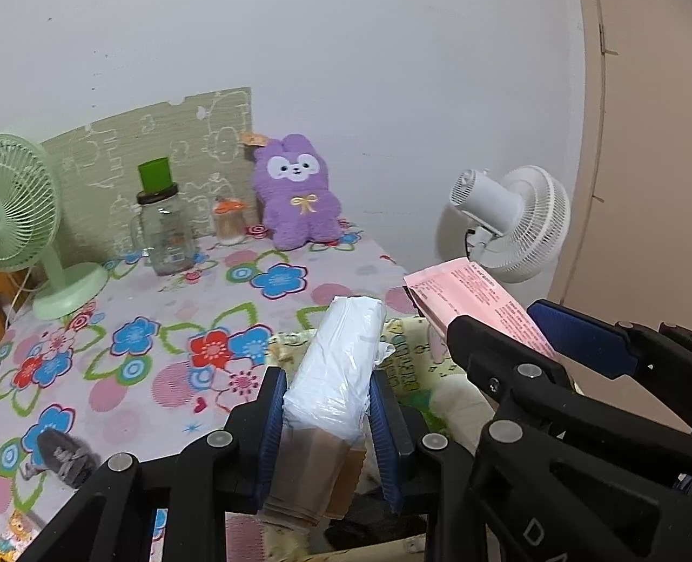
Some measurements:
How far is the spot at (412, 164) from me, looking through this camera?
73.3 cm or so.
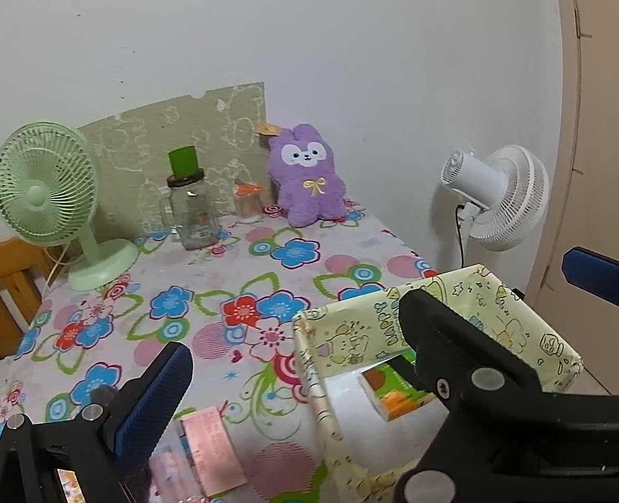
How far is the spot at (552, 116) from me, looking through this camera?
85.3 cm or so.
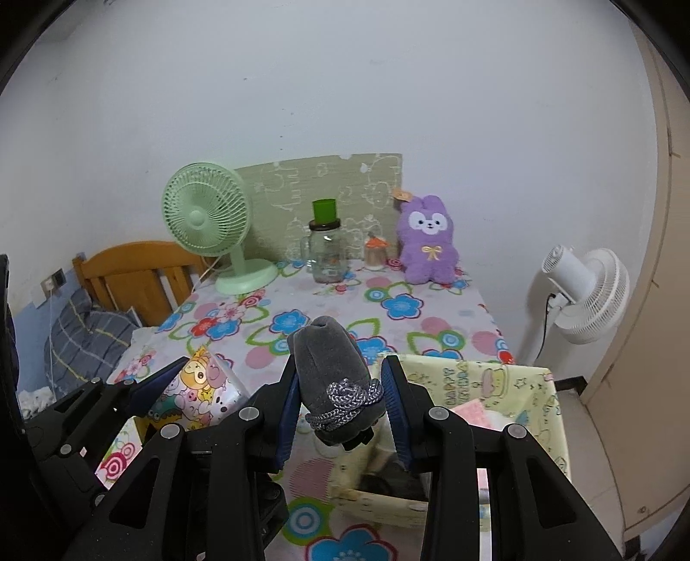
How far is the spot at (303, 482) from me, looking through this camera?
23.5 cm or so.
